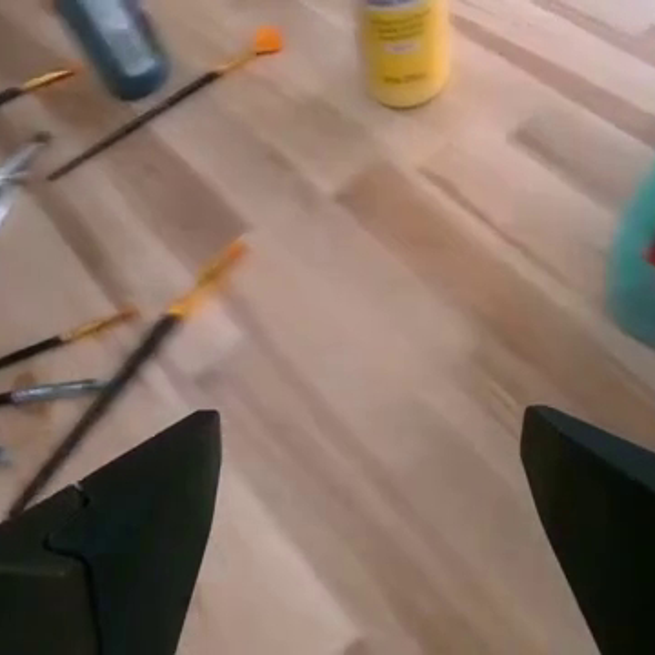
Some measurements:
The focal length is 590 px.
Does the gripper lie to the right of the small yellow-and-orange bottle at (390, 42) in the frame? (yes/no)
No
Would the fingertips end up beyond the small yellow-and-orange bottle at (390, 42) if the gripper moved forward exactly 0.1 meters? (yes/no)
No
